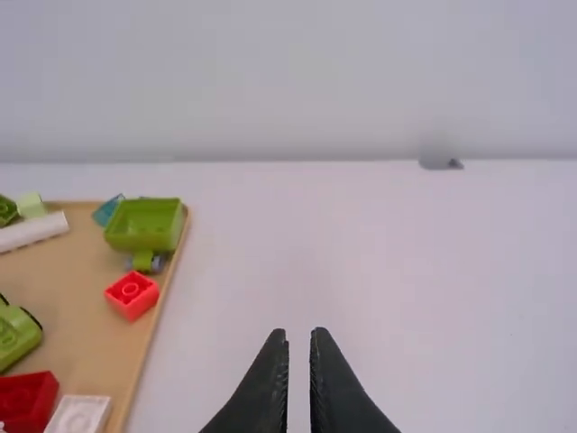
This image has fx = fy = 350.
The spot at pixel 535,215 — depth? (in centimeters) 44.3
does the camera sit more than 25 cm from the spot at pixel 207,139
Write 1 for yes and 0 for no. 1
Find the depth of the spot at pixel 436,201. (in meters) 0.466
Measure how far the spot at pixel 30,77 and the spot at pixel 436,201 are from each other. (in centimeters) 58.4
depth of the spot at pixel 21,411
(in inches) 8.8
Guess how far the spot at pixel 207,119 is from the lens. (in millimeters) 533
